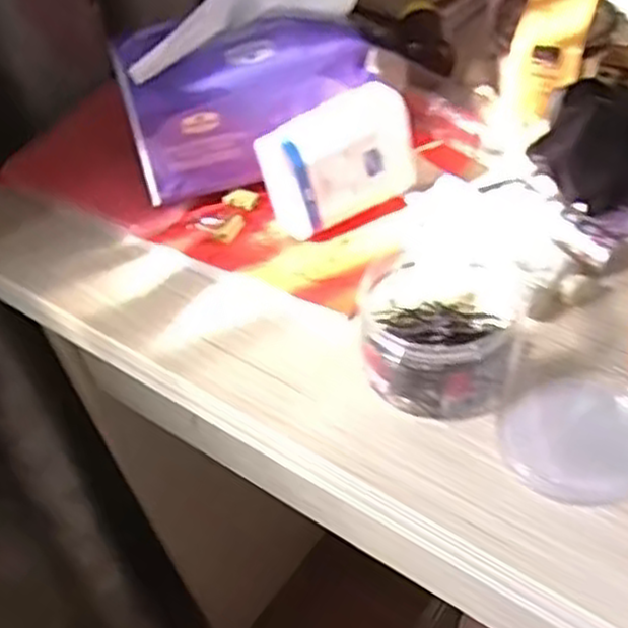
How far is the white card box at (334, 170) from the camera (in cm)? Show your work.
Opposite edges: (267, 193), (410, 123)
Physical size ≈ 9.7 cm
Size in the image = √((410 − 267)² + (193 − 123)²) = 159 px
Focal length ≈ 800 px
Distance = focal length × physical size / size in the image = 800 × 9.7 / 159 = 48.8 cm
